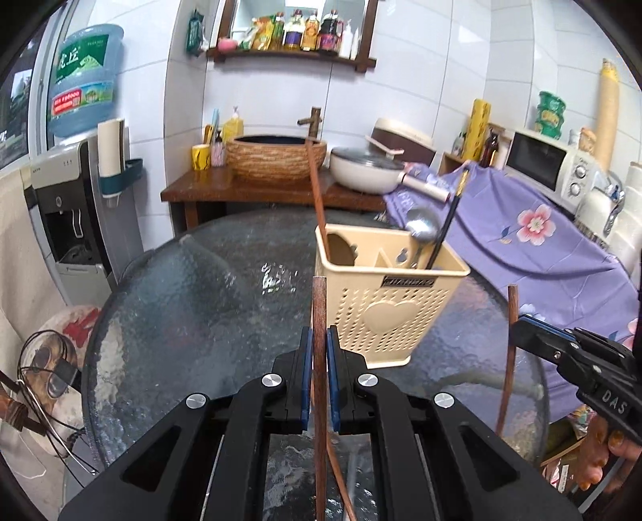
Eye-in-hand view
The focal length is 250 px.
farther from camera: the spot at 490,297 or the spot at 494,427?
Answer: spot at 490,297
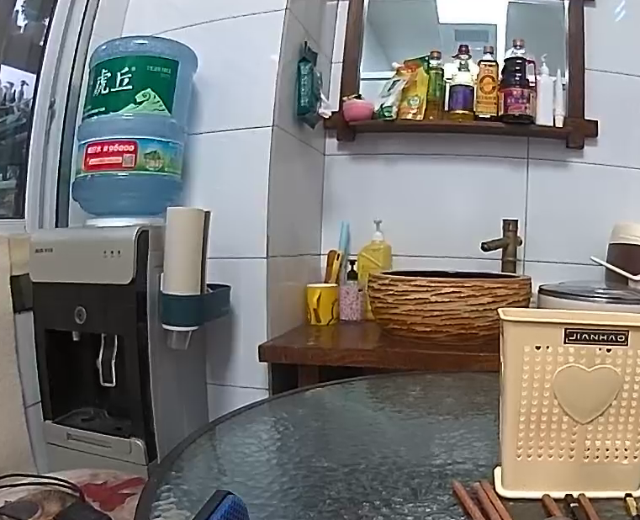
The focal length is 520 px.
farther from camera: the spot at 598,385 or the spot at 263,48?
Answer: spot at 263,48
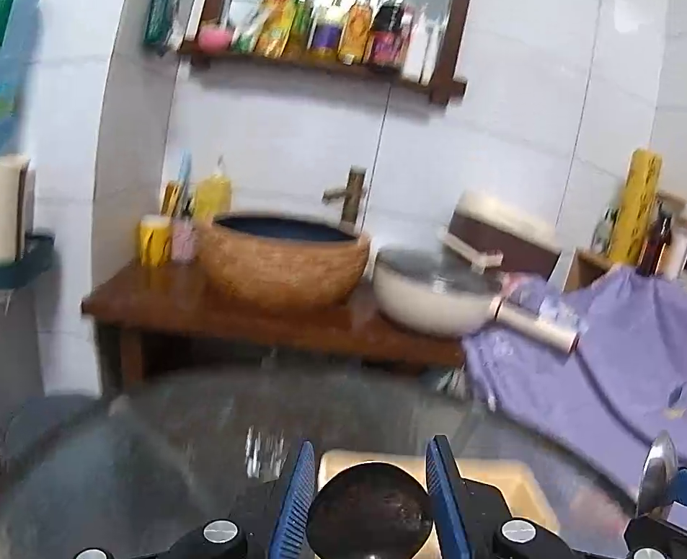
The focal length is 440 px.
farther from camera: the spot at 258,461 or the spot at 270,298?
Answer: spot at 270,298
